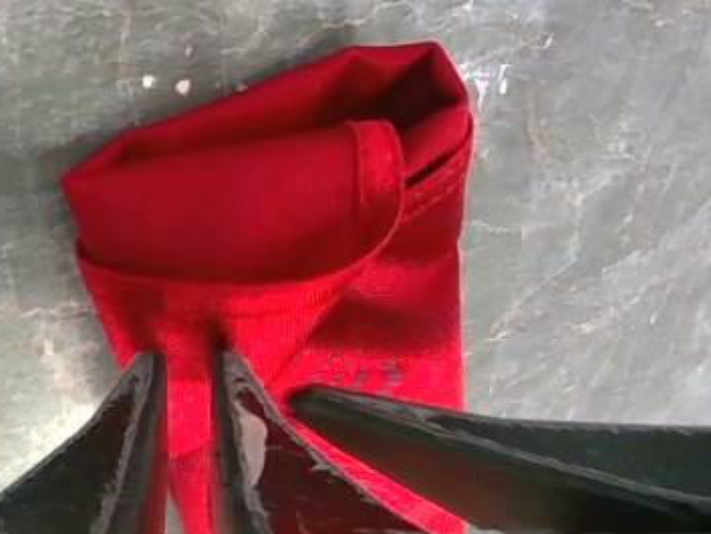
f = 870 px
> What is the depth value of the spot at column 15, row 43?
~12.3 centimetres
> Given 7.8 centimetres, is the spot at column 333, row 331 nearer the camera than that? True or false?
false
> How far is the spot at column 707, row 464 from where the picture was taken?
~16.1 centimetres
